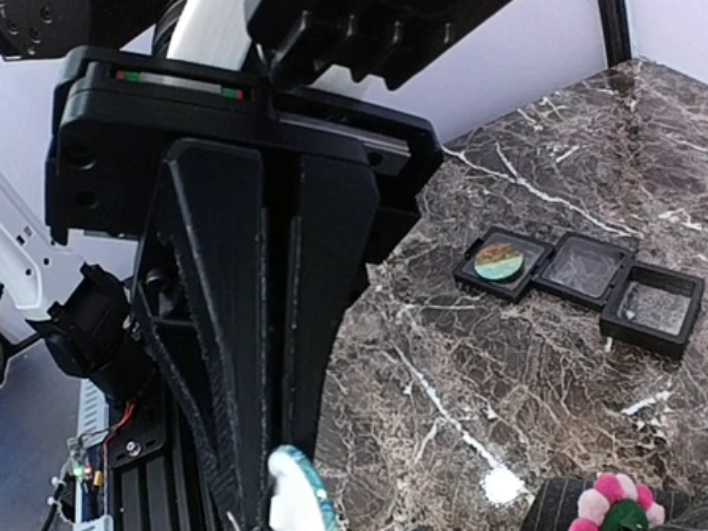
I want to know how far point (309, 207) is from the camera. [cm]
11.3 centimetres
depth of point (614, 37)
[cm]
68.1 centimetres
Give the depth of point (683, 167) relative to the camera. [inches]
19.1 inches
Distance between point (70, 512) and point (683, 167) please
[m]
0.699 metres
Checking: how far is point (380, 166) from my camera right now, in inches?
5.8 inches
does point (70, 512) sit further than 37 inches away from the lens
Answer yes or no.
No
